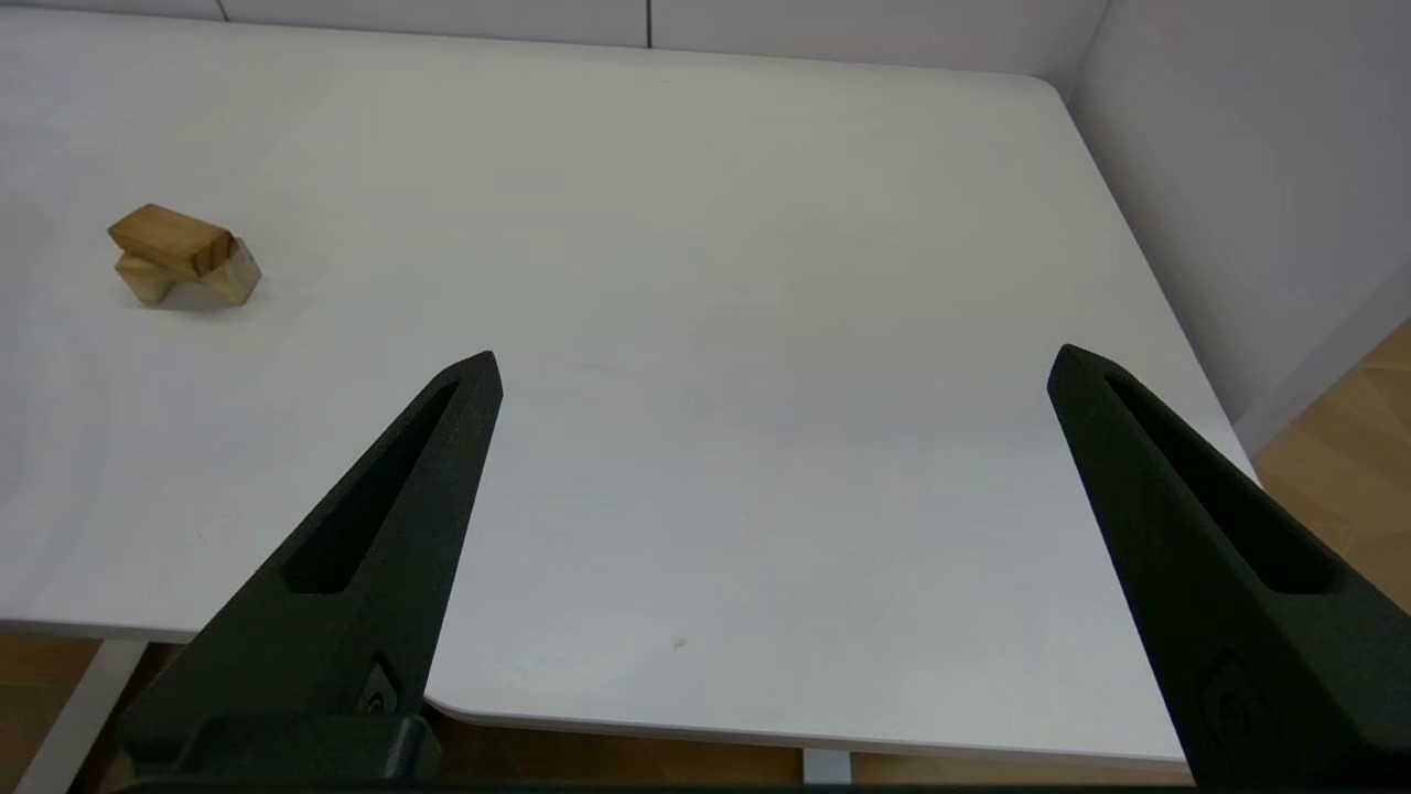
object length the rectangular block located at (159, 235) (inches):
2.5
